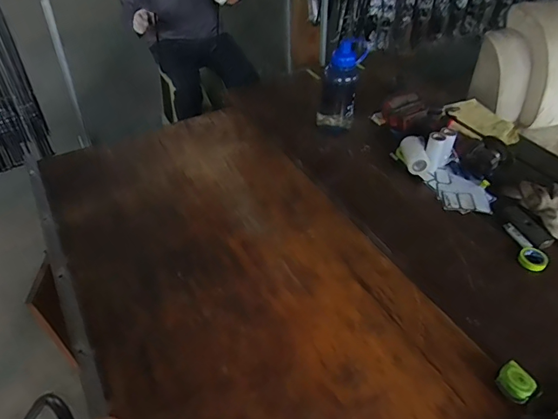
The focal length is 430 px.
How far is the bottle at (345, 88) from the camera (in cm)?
126.5
